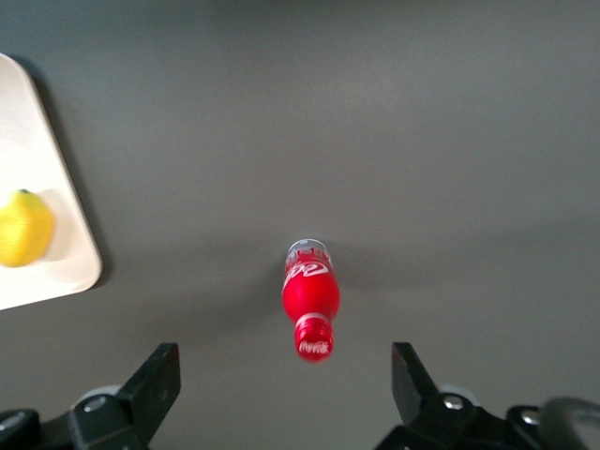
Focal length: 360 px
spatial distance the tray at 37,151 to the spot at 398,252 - 41 centimeters
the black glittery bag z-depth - no black glittery bag in this image
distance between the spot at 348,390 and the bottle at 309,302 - 24 centimeters
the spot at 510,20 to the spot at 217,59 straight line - 30 centimeters
